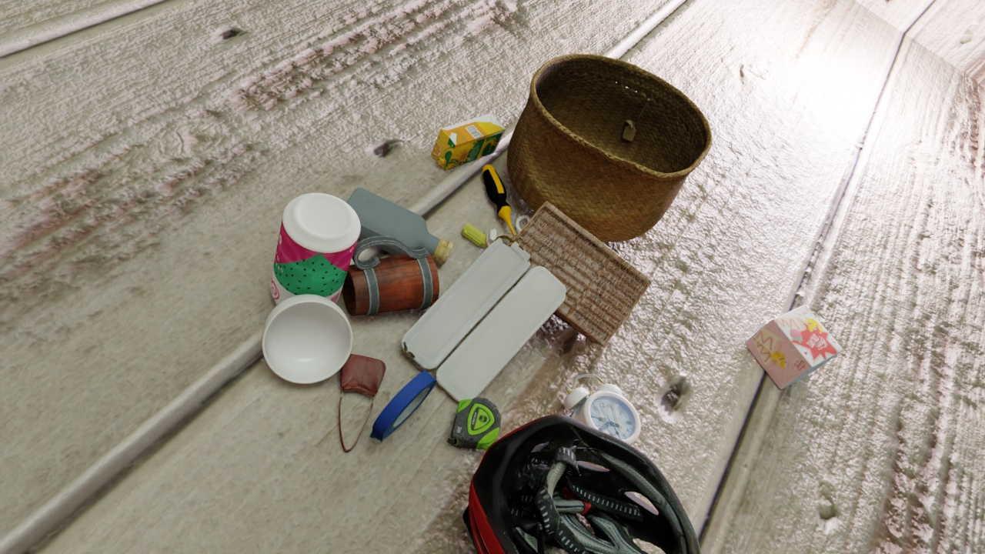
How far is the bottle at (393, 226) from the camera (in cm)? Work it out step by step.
Edges: (347, 199), (452, 248)
Physical size ≈ 16.7 cm
Size in pixels = √((452 - 347)² + (248 - 199)²) = 116 px
Focal length ≈ 710 px
Distance from the camera = focal length · physical size / size in pixels = 710 · 16.7 / 116 = 102.2 cm
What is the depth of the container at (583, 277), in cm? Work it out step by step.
Edges: (518, 233), (627, 318)
Physical size ≈ 19.7 cm
Size in pixels = √((627 - 518)² + (318 - 233)²) = 138 px
Distance from the camera = focal length · physical size / size in pixels = 710 · 19.7 / 138 = 101.4 cm
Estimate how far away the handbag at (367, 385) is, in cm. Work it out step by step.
Edges: (374, 358), (344, 452)
Physical size ≈ 11.9 cm
Size in pixels = √((374 - 344)² + (452 - 358)²) = 99 px
Distance from the camera = focal length · physical size / size in pixels = 710 · 11.9 / 99 = 85.3 cm
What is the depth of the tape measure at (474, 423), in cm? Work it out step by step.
Edges: (452, 424), (501, 424)
Physical size ≈ 6.1 cm
Size in pixels = 501 - 452 = 49 px
Distance from the camera = focal length · physical size / size in pixels = 710 · 6.1 / 49 = 88.4 cm
